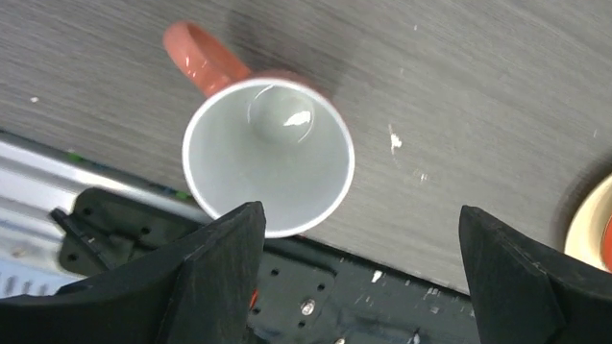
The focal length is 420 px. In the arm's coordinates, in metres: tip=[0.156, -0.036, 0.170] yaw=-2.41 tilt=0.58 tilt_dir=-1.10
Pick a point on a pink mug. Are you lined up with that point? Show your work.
Pink mug: pixel (267, 158)
Where the gripper would land: (336, 154)
Error right in the picture ≈ -0.041 m
Error up in the picture ≈ -0.023 m
Picture right, in the arm's axes = (cos(yaw), sin(yaw)) = (cos(-2.41), sin(-2.41)) = (-0.744, -0.668)
Picture up, in the arm's axes = (-sin(yaw), cos(yaw)) = (0.668, -0.744)
Move = error right * picture right + error up * picture up = -0.041 * (-0.744, -0.668) + (-0.023) * (0.668, -0.744) = (0.015, 0.044) m
Goal = tip + move = (0.156, -0.036) + (0.015, 0.044) = (0.171, 0.008) m
Length of the move = sqrt(0.015^2 + 0.044^2) = 0.046 m
Lined up (within 0.02 m)? 0.046 >= 0.02, so no
